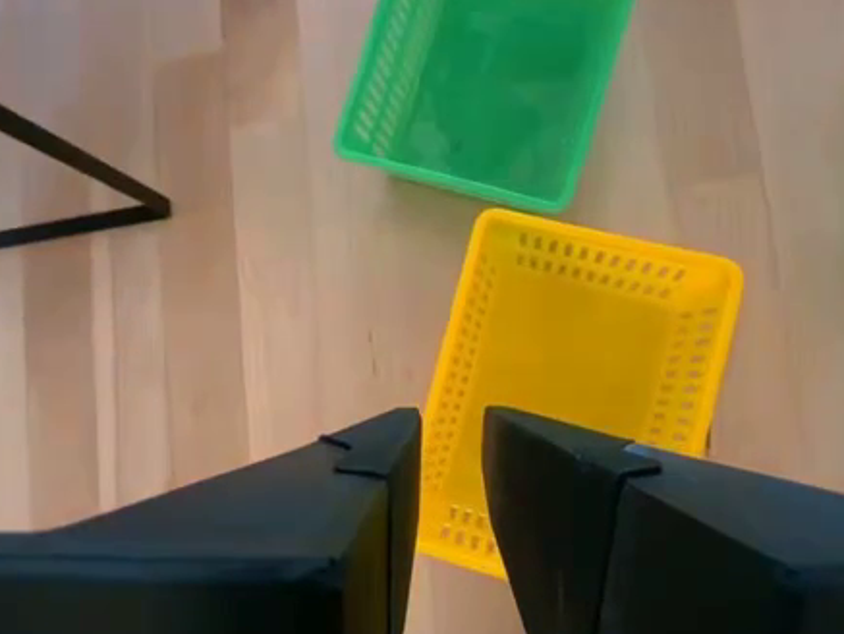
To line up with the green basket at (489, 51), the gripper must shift right.
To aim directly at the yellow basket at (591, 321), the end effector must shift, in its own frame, down.
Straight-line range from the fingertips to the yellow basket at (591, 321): 9.3 inches.
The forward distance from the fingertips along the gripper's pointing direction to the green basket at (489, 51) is 11.6 inches.
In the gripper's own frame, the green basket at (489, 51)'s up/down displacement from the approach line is 3.4 inches up.
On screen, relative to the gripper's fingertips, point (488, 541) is lower.
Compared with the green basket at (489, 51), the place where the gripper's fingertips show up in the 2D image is lower.
